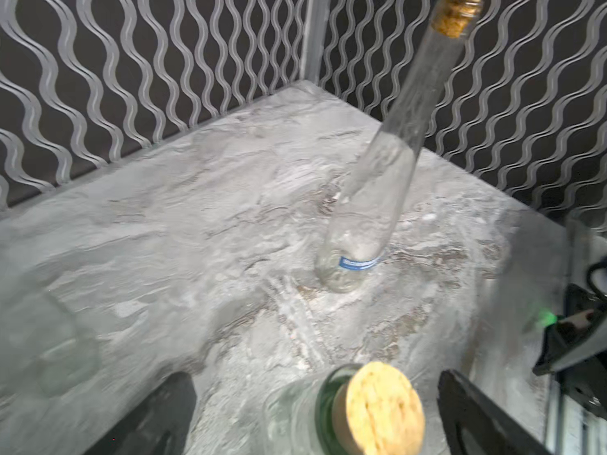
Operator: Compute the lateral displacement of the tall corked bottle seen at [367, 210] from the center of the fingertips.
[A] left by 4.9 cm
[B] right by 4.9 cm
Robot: [B] right by 4.9 cm
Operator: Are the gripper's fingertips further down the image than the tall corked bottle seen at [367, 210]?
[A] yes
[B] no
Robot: [A] yes
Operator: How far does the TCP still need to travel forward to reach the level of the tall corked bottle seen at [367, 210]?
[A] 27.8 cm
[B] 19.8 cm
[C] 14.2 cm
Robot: [B] 19.8 cm
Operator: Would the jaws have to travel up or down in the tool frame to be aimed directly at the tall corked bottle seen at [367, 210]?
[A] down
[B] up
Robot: [A] down
